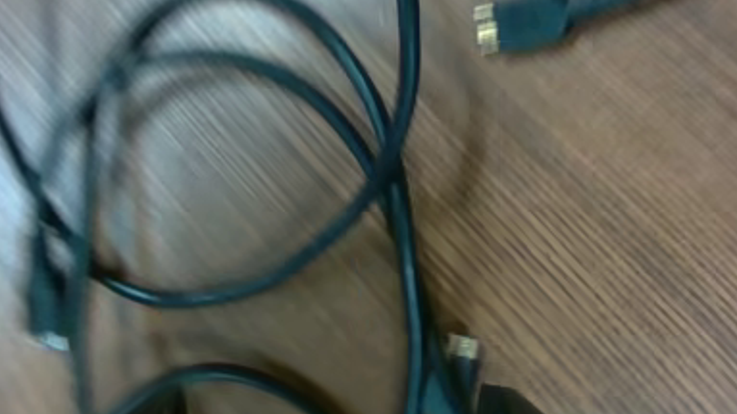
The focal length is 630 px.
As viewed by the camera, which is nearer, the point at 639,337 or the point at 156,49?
the point at 639,337

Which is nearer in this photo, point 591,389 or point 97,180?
point 591,389

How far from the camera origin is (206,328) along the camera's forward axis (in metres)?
0.215

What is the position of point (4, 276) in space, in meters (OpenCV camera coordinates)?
(-0.138, 0.026, 0.231)

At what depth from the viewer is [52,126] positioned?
227 millimetres

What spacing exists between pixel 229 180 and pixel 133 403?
0.287ft

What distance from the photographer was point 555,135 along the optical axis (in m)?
0.193

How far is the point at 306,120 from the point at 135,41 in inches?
2.81

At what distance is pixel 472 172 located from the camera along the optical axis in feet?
0.647

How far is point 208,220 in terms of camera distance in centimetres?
21.5

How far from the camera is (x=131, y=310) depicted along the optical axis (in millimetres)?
221

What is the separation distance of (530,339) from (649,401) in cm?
3.7

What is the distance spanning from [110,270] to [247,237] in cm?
5.4

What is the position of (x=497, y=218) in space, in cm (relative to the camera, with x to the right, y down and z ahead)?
(4.0, 0.3, 19.6)

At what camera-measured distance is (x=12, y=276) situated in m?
0.231

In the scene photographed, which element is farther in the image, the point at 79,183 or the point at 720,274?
the point at 79,183

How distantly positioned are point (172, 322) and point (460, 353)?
0.328ft

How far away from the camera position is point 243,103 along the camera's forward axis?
0.212 meters

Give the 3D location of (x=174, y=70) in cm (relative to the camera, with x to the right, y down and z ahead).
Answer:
(-6.9, -4.9, 21.7)

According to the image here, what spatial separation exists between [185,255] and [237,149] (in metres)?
0.042

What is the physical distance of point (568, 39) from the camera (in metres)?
0.192
